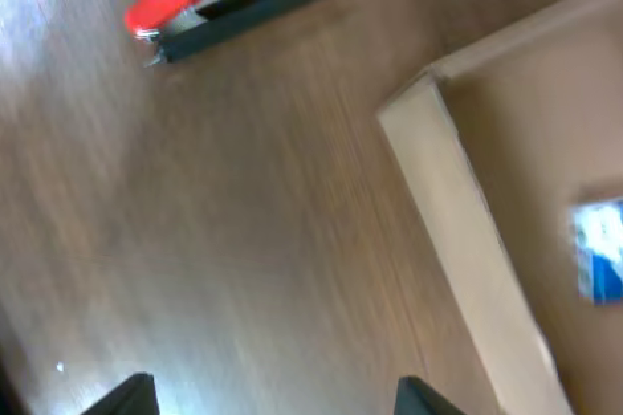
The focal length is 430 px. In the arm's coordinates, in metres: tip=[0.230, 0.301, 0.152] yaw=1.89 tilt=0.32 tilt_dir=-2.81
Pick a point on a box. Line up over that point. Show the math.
Box: pixel (548, 123)
Spot straight below the gripper: (280, 266)
Gap right in the picture: about 0.148 m
Gap up in the picture: about 0.083 m
Picture right, in the arm's axes = (cos(yaw), sin(yaw)) = (cos(1.89), sin(1.89)) = (-0.314, 0.949)
Picture up, in the arm's axes = (-sin(yaw), cos(yaw)) = (-0.949, -0.314)
Move = gap right * picture right + gap up * picture up = 0.148 * (-0.314, 0.949) + 0.083 * (-0.949, -0.314) = (-0.125, 0.114) m
Target = tip + move = (0.230, 0.301) + (-0.125, 0.114) = (0.105, 0.415) m
Distance to move = sqrt((-0.125)^2 + 0.114^2) = 0.169 m
Lined up before the move (within 0.02 m)? 0.169 >= 0.02, so no
